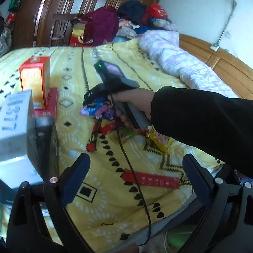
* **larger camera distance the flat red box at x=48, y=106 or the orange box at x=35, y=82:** The flat red box
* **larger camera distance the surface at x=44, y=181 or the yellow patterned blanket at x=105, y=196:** The yellow patterned blanket at x=105, y=196
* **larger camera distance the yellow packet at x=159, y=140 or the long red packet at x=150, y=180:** The yellow packet
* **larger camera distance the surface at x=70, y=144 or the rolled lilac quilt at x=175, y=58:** The rolled lilac quilt at x=175, y=58
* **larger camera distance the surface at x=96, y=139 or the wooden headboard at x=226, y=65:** The wooden headboard at x=226, y=65
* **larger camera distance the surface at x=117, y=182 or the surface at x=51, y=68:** The surface at x=51, y=68
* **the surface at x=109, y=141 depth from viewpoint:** 307 millimetres
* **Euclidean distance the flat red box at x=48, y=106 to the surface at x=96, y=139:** 187 millimetres
